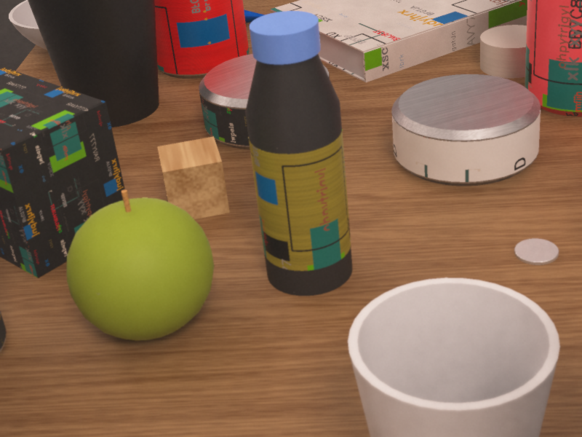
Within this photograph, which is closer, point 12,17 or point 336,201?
point 336,201

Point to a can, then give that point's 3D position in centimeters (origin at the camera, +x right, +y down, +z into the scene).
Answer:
[466, 130], at (9.6, -4.8, 51.3)

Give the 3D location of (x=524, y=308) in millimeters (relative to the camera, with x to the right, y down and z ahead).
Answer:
(77, 30, 311)

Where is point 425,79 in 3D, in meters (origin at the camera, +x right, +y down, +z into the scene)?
(0.094, -0.098, 0.663)

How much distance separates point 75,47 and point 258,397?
30.7cm

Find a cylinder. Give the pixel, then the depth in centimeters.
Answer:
(503, 51), 64.3 centimeters

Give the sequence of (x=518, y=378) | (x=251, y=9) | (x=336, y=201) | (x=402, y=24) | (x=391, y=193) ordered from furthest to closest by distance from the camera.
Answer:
(x=251, y=9) > (x=402, y=24) > (x=391, y=193) > (x=336, y=201) > (x=518, y=378)

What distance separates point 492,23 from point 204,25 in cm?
21.8

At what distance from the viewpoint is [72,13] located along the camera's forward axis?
1.944 ft

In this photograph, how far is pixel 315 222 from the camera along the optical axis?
435mm

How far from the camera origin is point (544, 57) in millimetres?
579

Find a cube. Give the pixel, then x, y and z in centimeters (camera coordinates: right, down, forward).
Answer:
(194, 177), at (-5.3, -2.3, 51.6)

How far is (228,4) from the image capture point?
0.685 metres

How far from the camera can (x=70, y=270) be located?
0.417 m

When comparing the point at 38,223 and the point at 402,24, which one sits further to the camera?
the point at 402,24

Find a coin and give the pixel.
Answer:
(536, 251)

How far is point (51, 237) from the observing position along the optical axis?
1.610ft

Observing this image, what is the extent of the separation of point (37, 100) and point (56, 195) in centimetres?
5.5

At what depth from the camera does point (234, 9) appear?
69.3 cm

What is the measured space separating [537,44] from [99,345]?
32.5 centimetres

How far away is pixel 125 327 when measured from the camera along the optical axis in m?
0.413
